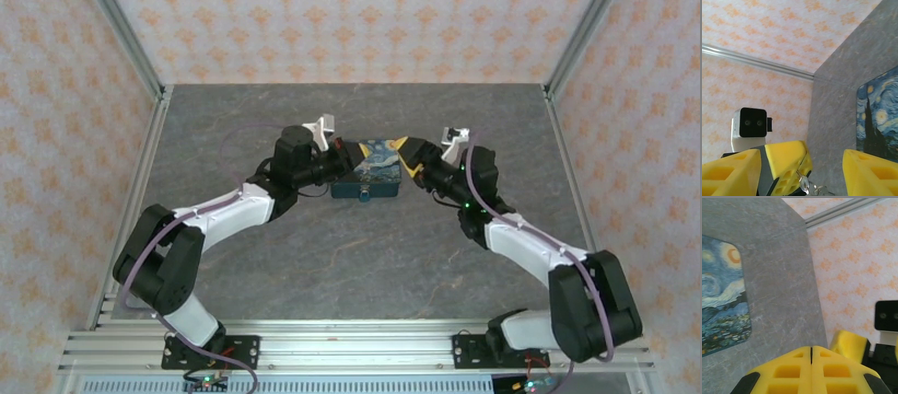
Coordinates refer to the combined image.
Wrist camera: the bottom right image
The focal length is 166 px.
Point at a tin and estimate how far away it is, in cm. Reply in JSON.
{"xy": [706, 305], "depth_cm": 17.0}
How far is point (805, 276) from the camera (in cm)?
58.3
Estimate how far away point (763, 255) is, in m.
0.395
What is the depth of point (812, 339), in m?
0.540
